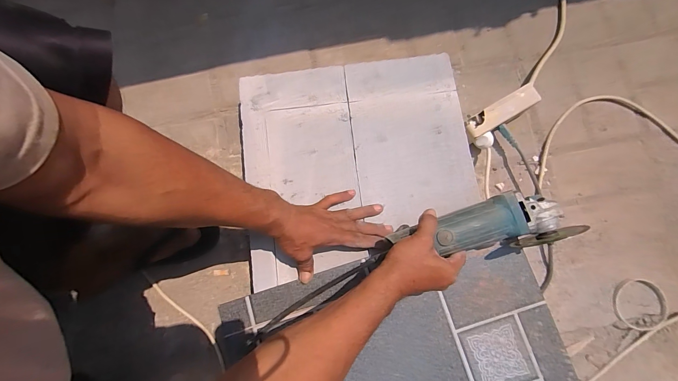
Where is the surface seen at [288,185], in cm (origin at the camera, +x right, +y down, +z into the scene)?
(-8.8, -0.9, 54.6)

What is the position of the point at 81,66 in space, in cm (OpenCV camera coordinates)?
(-22.1, -10.7, 26.8)

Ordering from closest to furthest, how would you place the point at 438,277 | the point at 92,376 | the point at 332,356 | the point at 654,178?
the point at 332,356
the point at 438,277
the point at 92,376
the point at 654,178

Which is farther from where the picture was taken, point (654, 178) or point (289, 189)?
point (654, 178)

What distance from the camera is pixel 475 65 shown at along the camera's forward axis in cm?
67.9

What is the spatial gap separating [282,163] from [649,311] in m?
0.728

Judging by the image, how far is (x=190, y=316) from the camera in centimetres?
58.0

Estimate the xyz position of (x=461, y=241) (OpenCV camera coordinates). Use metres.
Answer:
(0.173, 0.072, 0.439)

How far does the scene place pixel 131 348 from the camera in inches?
22.14

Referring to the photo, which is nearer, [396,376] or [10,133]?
[10,133]

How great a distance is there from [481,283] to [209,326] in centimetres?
48.4

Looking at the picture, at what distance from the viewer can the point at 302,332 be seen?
0.342 metres

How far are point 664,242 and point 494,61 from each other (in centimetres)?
48.0

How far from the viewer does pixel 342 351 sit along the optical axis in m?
0.335

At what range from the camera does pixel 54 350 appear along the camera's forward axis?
0.246 meters

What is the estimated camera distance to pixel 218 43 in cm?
71.1

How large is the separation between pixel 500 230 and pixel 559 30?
542 mm

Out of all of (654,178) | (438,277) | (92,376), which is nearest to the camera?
(438,277)

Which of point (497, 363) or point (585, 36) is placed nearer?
point (497, 363)

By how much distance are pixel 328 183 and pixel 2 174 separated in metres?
0.404

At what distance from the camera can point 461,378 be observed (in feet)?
1.561

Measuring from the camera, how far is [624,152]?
64.0cm

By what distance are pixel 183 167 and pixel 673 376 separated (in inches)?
35.21
